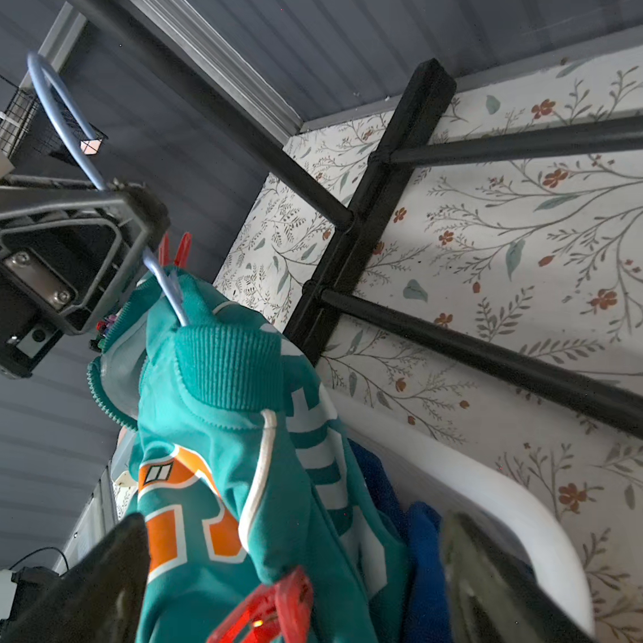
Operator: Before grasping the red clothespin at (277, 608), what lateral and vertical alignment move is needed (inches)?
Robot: Left: 0.3 inches, then down: 1.9 inches
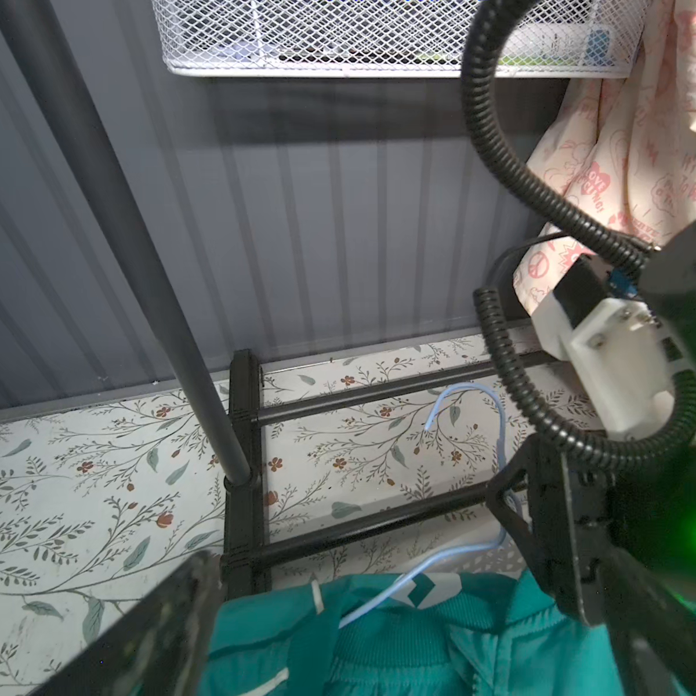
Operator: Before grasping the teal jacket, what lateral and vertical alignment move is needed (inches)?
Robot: Right: 1.2 inches, then down: 4.9 inches
